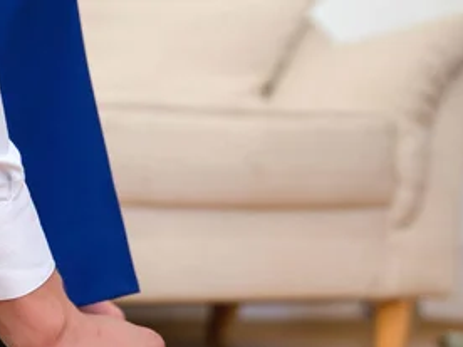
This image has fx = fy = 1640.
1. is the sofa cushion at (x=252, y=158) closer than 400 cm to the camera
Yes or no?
yes
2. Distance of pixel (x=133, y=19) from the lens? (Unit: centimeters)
300.4 cm
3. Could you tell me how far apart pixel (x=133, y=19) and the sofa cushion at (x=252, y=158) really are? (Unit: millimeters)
702 mm
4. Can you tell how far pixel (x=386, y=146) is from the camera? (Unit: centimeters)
246.3 cm
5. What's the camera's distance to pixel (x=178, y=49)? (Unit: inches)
116.4 in
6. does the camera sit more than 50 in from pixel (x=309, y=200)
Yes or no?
yes
